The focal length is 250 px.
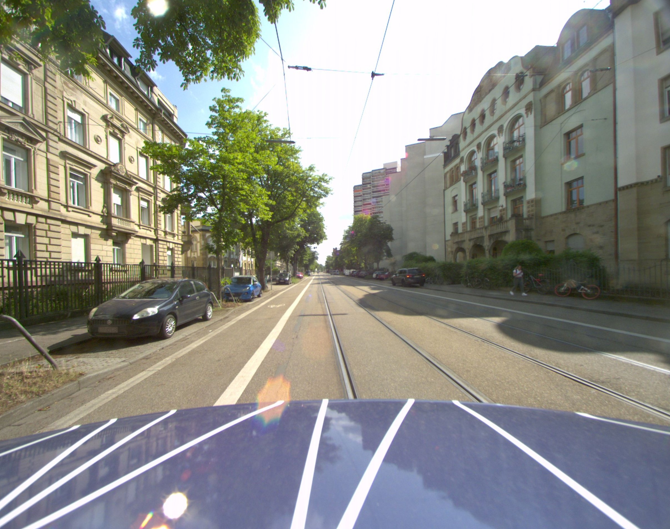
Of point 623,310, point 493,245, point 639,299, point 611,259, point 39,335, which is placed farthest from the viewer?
point 493,245

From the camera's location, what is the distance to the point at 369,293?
58.1 ft

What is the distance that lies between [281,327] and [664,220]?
1962cm

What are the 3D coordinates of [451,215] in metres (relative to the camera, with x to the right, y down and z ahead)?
(15.19, -6.41, 33.98)

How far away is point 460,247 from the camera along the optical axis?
28.3 meters

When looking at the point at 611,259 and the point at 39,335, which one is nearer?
the point at 39,335

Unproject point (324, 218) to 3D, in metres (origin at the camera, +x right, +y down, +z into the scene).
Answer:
(-1.95, -8.23, 46.47)

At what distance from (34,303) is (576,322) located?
54.1 ft

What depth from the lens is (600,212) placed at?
16.3 m

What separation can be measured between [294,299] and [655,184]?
65.9ft

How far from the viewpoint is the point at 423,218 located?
160ft

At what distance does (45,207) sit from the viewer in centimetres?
1302

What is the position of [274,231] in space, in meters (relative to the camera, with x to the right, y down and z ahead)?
(-4.73, -2.57, 19.80)

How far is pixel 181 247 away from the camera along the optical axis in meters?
26.1

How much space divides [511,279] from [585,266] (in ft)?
16.6

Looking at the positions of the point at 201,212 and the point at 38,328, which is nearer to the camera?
the point at 38,328

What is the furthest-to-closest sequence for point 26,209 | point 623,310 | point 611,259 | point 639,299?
point 611,259 → point 26,209 → point 639,299 → point 623,310

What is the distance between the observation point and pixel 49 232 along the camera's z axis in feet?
42.9

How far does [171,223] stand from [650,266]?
3488 centimetres

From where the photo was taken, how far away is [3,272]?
263 inches

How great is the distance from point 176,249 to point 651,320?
30816 millimetres

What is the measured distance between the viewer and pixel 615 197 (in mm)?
15430

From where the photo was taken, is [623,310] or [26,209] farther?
[26,209]
